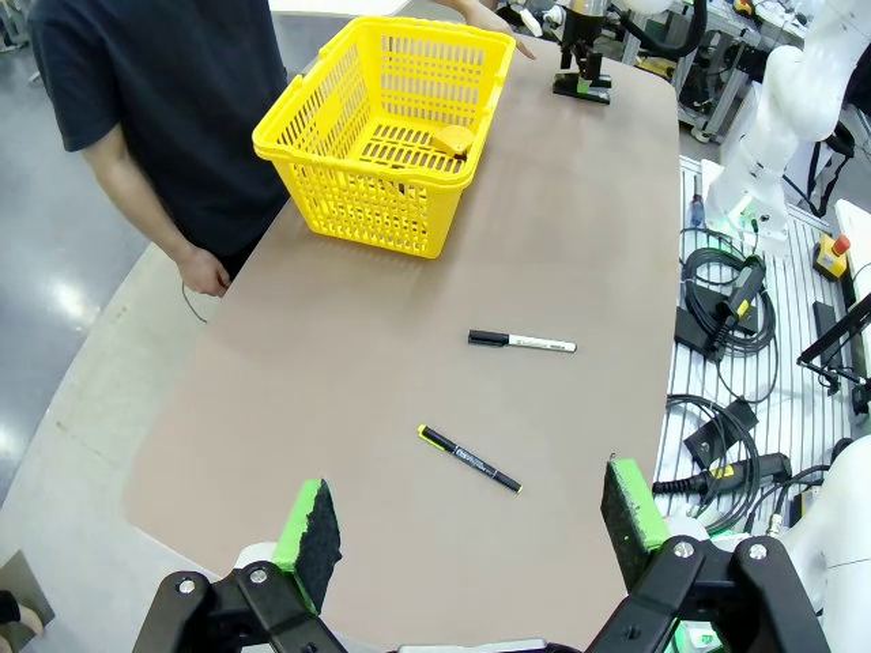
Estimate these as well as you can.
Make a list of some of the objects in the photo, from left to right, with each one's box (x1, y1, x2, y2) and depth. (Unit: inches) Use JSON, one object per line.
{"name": "yellow plastic basket", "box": [253, 18, 514, 258], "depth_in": 29.0}
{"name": "black highlighter pen", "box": [418, 424, 523, 494], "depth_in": 21.5}
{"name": "yellow object", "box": [431, 125, 475, 156], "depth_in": 29.6}
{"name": "white marker", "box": [468, 329, 577, 354], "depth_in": 23.8}
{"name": "yellow object", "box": [634, 57, 676, 82], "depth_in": 87.9}
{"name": "yellow object", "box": [812, 234, 848, 280], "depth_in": 33.7}

